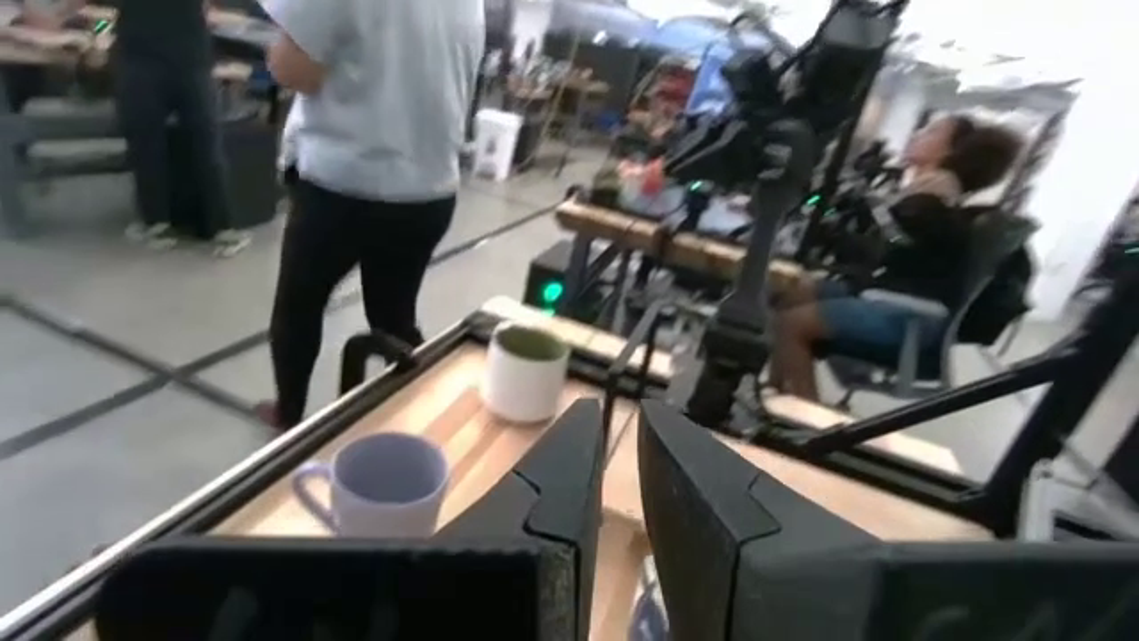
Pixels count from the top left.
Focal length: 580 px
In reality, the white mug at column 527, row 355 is 94 mm wide.
